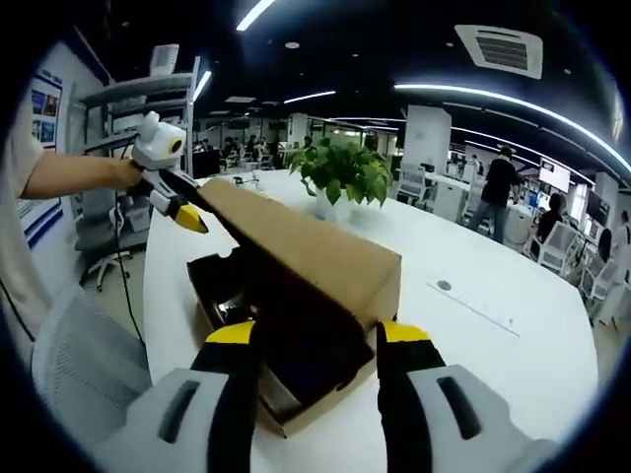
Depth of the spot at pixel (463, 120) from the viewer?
404.7 cm

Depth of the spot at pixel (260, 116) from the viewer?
584.7 cm

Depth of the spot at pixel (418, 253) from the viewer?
57.1 cm

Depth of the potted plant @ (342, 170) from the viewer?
62.7 cm

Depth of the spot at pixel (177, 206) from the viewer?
21.6 cm

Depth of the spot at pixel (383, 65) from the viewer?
287.3 cm

